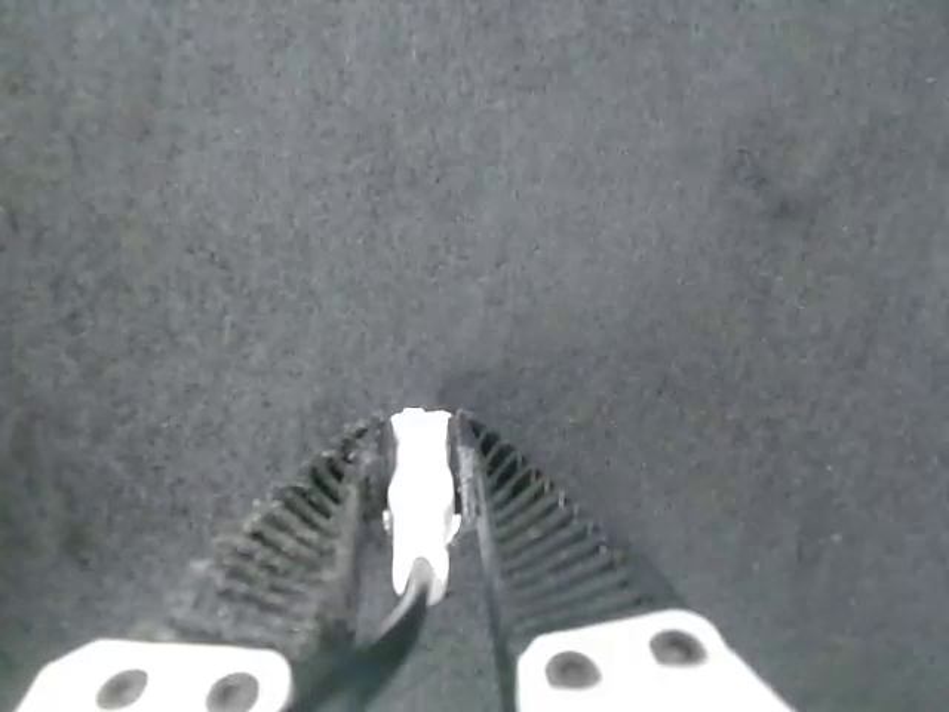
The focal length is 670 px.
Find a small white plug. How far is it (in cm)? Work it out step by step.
Position in the image: (418, 499)
Endpoints: (387, 506), (454, 506)
Apparent size = 454 − 387 = 67 px
Physical size ≈ 1.1 cm
Distance = focal length × physical size ÷ apparent size = 670 × 1.1 ÷ 67 = 11.0 cm
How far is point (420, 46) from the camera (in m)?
0.128
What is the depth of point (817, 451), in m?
0.140
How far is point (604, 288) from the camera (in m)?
0.134
